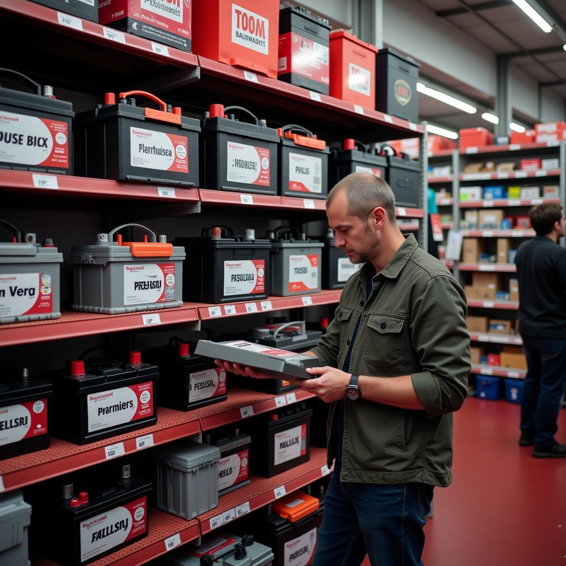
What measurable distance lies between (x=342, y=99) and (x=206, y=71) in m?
1.08

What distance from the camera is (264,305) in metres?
2.75

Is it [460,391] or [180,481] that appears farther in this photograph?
[180,481]

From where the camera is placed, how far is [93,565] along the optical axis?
2061 millimetres

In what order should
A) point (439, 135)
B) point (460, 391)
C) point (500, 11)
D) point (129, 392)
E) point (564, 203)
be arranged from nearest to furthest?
point (460, 391)
point (129, 392)
point (564, 203)
point (500, 11)
point (439, 135)

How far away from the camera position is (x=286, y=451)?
119 inches

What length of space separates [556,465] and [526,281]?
1505 millimetres

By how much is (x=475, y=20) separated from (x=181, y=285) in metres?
7.90

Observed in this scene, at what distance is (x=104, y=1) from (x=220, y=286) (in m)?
1.26

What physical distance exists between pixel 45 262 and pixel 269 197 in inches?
46.5

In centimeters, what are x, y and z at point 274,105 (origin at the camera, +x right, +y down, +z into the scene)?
(-5, -102, 320)

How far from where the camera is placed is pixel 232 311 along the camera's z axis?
258 cm

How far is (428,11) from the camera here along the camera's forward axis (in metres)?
7.88

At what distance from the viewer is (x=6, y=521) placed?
1.77 m

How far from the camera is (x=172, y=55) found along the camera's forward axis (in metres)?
2.23

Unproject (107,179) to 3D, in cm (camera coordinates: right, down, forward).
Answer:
(-66, -39, 208)

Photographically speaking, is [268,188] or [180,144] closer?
[180,144]

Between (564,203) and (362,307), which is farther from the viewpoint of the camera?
(564,203)

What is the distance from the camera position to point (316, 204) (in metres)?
3.08

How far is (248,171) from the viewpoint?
2645 millimetres

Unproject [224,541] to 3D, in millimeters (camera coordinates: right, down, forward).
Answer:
(-280, 1241, 2648)

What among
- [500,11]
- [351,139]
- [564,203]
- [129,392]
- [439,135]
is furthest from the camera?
[439,135]

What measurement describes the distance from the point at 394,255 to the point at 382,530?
0.89 metres
